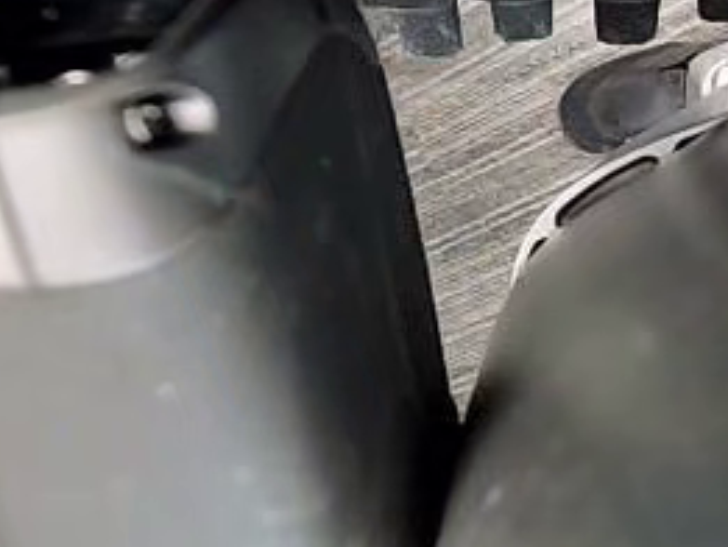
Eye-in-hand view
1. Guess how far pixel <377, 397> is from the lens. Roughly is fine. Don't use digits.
six centimetres
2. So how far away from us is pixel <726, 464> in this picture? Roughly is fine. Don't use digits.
seven centimetres
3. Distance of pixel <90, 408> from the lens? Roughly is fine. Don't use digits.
five centimetres
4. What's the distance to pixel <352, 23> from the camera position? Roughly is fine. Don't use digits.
seven centimetres
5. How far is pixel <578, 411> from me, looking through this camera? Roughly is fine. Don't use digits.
eight centimetres
